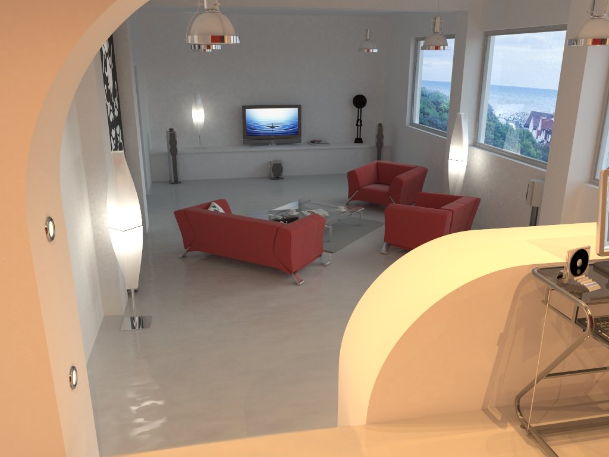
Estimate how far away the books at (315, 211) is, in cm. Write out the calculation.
Opposite edges: (302, 211), (328, 213)
Physical size ≈ 40.7 cm
Apparent size = √((328 − 302)² + (213 − 211)²) = 26 px
Focal length ≈ 530 px
Distance from the camera = focal length × physical size / apparent size = 530 × 40.7 / 26 = 829.7 cm
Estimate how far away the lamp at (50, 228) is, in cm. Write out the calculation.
Opposite edges: (48, 216), (51, 241)
Physical size ≈ 10.3 cm
Apparent size = √((51 − 48)² + (241 − 216)²) = 25 px
Distance from the camera = focal length × physical size / apparent size = 530 × 10.3 / 25 = 218.4 cm
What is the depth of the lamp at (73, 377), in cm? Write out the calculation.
Opposite edges: (72, 365), (72, 389)
Physical size ≈ 10.8 cm
Apparent size = 389 − 365 = 24 px
Distance from the camera = focal length × physical size / apparent size = 530 × 10.8 / 24 = 238.5 cm
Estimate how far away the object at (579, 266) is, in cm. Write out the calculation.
Opposite edges: (588, 245), (588, 291)
Physical size ≈ 18.4 cm
Apparent size = 291 − 245 = 46 px
Distance from the camera = focal length × physical size / apparent size = 530 × 18.4 / 46 = 212.0 cm
